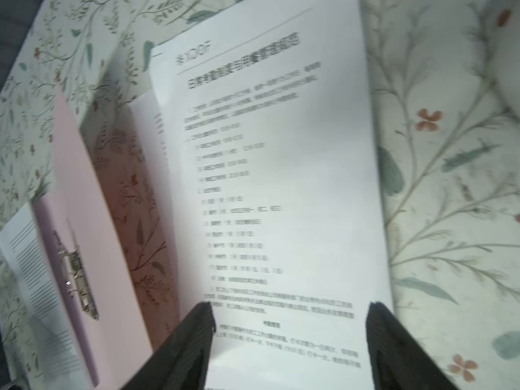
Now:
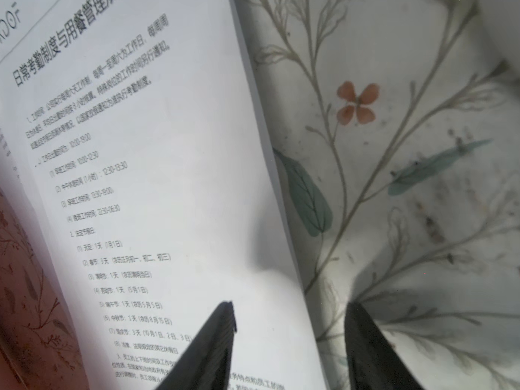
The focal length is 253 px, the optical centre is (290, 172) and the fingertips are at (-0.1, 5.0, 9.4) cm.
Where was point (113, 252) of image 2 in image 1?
[232, 205]
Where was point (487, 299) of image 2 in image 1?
[496, 235]
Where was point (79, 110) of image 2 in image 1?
[235, 108]
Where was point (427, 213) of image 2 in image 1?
[463, 183]
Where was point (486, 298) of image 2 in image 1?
[496, 235]
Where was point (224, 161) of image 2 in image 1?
[339, 147]
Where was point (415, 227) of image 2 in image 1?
[456, 191]
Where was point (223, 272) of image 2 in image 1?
[321, 220]
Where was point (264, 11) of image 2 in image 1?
[379, 67]
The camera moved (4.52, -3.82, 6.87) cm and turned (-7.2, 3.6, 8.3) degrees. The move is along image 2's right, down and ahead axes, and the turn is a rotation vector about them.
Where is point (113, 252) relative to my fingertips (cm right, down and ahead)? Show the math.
Same point in image 1: (232, 205)
Lens distortion: small
Corrected for the turn = (232, 205) rotated by (7.2, -3.6, -8.3) degrees = (219, 183)
Shift in x = 219 − 113 = 106 px
Pixels from centre = 219 − 290 = -71 px
Depth = (focal length × move right − pixels from centre × move ahead) ÷ shift = (253 × 4.52 − (-71) × 6.87) ÷ 106 = (1143.56 − (-487.77)) ÷ 106 = 1631.33 ÷ 106 = 15.4 cm
Right of the camera ≈ -10.8 cm
Down from the camera ≈ 4.6 cm
Offset = (right, down, depth) − fingertips = (-10.8, 4.6, 15.4) − (-0.1, 5.0, 9.4) = (-10.7, -0.4, 6.0) cm
Would closing now pinch that exact spot? no
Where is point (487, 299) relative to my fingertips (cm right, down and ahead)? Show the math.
Same point in image 1: (496, 235)
Lens distortion: small
Corrected for the turn = (496, 235) rotated by (7.2, -3.6, -8.3) degrees = (472, 173)
Shift in y = 173 − 299 = -126 px
Pixels from centre = 173 − 172 = 1 px
Depth = (focal length × move down − pixels from centre × move ahead) ÷ shift = (253 × (-3.82) − 1 × 6.87) ÷ (-126) = (-966.46 − 6.87) ÷ (-126) = -973.33 ÷ (-126) = 7.7 cm
Right of the camera ≈ 6.1 cm
Down from the camera ≈ 3.6 cm
Offset = (right, down, depth) − fingertips = (6.1, 3.6, 7.7) − (-0.1, 5.0, 9.4) = (6.2, -1.4, -1.7) cm
Would closing now pinch that exact spot? no
